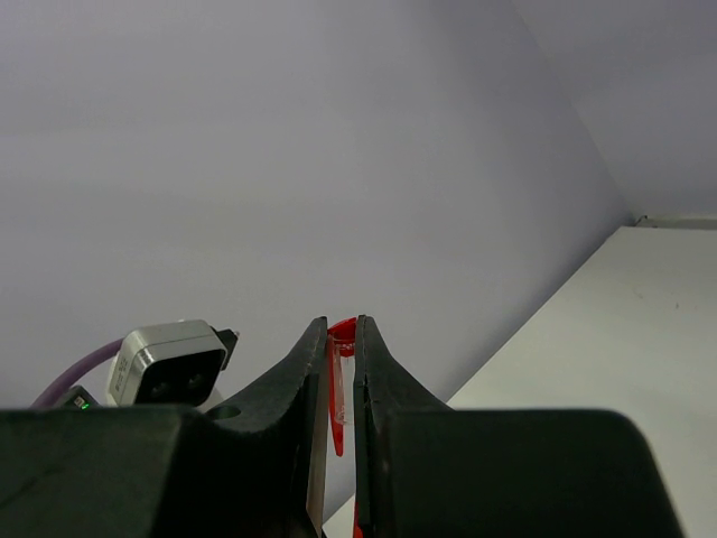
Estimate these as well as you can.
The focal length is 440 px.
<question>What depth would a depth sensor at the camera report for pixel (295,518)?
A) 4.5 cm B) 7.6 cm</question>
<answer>B</answer>
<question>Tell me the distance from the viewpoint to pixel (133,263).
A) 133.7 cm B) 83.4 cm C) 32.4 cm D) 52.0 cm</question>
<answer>D</answer>
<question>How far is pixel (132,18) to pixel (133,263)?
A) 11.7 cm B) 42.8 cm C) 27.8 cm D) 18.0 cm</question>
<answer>C</answer>
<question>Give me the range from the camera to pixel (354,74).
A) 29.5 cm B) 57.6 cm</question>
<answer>B</answer>
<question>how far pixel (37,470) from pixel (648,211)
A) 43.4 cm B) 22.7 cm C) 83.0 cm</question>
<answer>C</answer>
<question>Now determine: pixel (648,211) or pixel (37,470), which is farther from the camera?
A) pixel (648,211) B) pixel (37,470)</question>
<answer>A</answer>
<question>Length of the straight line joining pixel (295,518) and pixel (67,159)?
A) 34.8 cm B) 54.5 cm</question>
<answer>B</answer>
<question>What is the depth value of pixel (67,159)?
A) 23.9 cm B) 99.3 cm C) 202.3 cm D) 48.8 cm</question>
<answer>D</answer>
